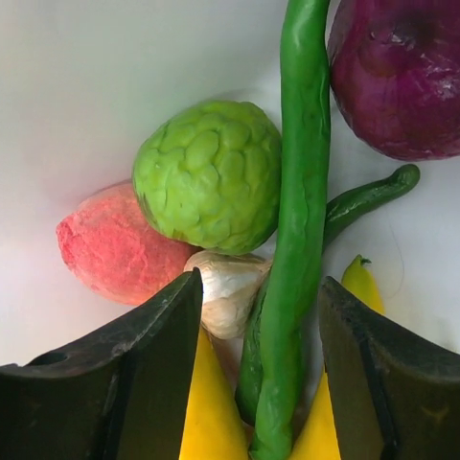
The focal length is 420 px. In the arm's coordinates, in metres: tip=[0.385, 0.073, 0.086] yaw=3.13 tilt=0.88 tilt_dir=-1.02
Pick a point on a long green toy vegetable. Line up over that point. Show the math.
Long green toy vegetable: at (295, 275)
Going straight down, the gripper lands at: (302, 267)
Gap right in the image ≈ -0.003 m
Gap up in the image ≈ -0.003 m
Image right, in the arm's axes = (cos(yaw), sin(yaw)) = (cos(3.13), sin(3.13)) = (-1.000, 0.012)
Image up, in the arm's axes = (-sin(yaw), cos(yaw)) = (-0.012, -1.000)
Move = gap right · image right + gap up · image up = -0.003 · (-1.000, 0.012) + (-0.003) · (-0.012, -1.000) = (0.003, 0.003) m
Target = tip + move = (0.385, 0.073) + (0.003, 0.003) = (0.388, 0.076) m
Distance to move = √(0.003² + 0.003²) = 0.004 m
Lined up before moving (within 0.02 m)? 0.004 < 0.02, so yes
